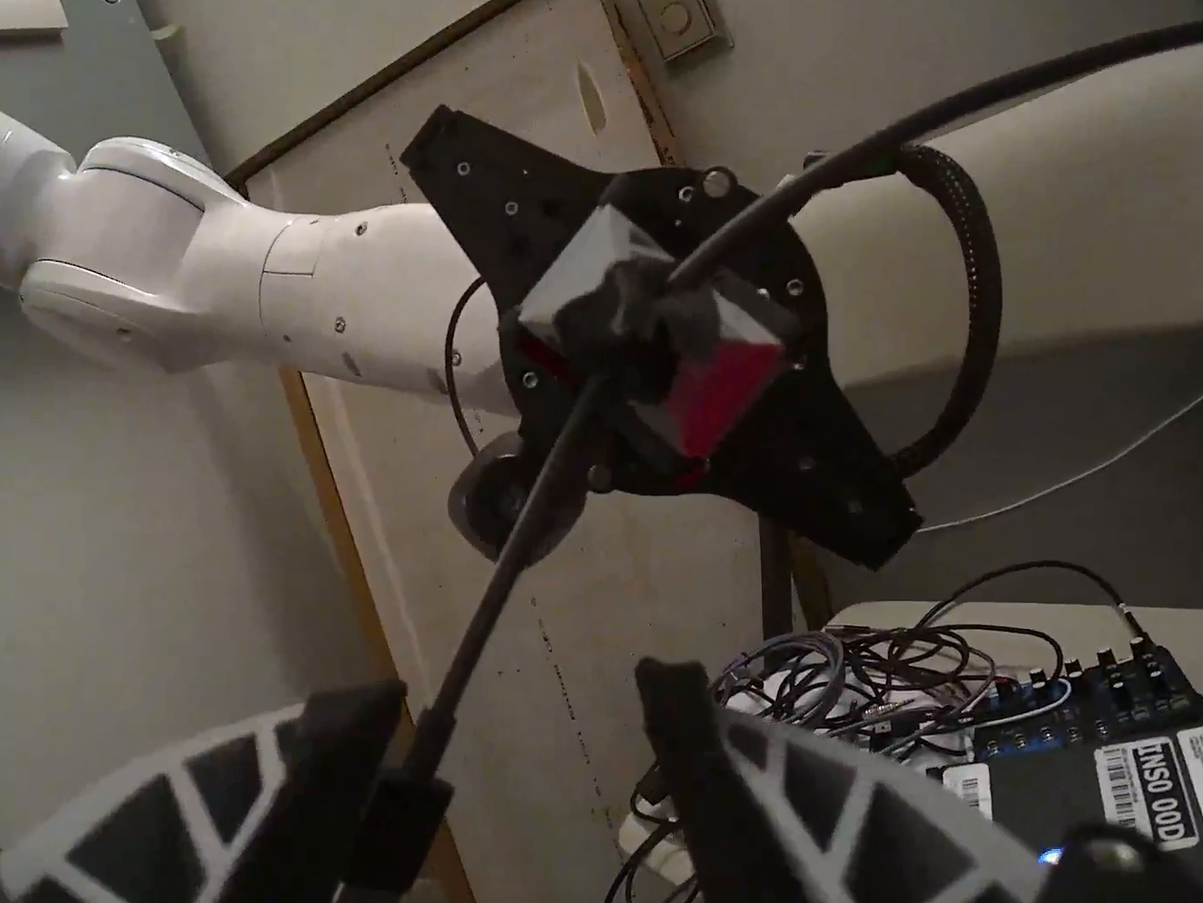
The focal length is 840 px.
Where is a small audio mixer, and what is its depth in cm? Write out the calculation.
Pixel: (1114, 700)
Edge pixels: (972, 722), (1187, 680)
Size in pixels = sqrt((1187 - 972)^2 + (722 - 680)^2) = 219 px
Physical size: about 14.6 cm
Depth = focal length * physical size / size in pixels = 840 * 14.6 / 219 = 56.0 cm
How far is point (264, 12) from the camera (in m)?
1.180
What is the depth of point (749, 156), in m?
1.001
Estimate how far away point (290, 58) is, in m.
1.192
